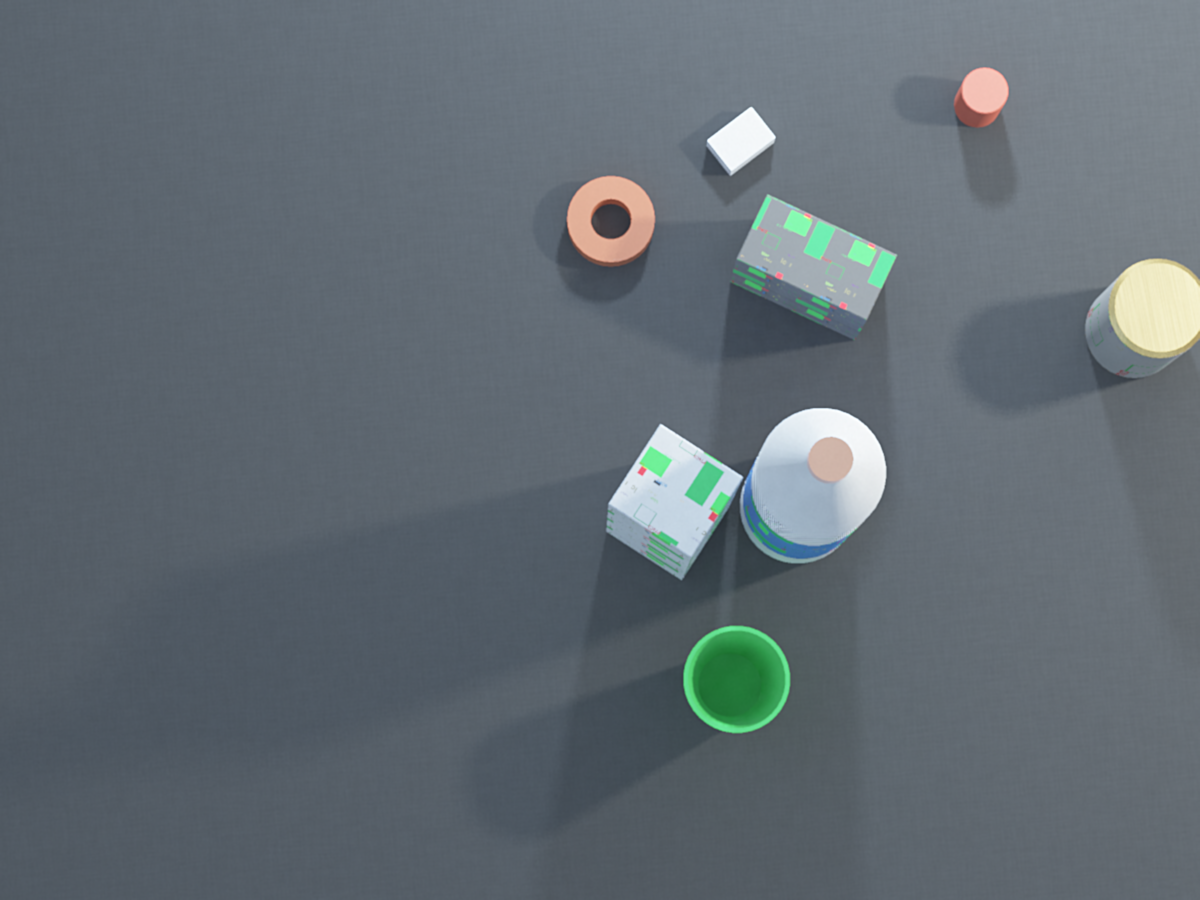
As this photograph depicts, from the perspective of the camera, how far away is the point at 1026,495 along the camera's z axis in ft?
7.357

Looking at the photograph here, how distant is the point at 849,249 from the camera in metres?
2.168

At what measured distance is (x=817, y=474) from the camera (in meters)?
1.930

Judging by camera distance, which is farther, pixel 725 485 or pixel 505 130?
pixel 505 130

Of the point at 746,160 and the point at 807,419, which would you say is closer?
the point at 807,419

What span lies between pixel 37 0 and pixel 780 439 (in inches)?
28.38

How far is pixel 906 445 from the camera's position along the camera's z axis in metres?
2.247

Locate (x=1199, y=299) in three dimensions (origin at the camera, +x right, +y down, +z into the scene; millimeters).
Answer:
(441, -111, 2150)

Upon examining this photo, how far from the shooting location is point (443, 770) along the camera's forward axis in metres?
2.215

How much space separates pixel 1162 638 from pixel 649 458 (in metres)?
0.461

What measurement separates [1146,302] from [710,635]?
1.327ft

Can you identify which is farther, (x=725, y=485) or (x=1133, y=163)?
(x=1133, y=163)

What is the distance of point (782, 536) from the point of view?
2.079 m

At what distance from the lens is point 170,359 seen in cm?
225.2

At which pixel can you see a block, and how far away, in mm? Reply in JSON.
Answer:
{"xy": [740, 141], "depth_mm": 2256}

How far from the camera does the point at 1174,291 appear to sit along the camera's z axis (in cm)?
215.0

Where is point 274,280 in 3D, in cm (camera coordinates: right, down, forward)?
(-25.2, -13.1, 226.0)

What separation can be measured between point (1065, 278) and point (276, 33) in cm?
64.3
